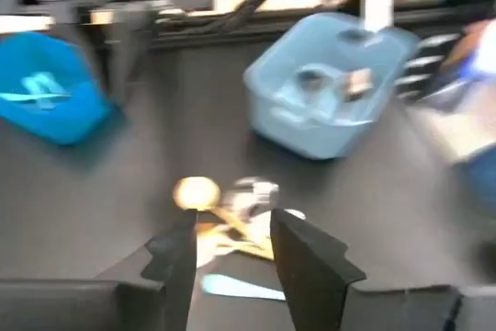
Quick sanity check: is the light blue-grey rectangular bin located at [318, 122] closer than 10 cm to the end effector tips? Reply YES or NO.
NO
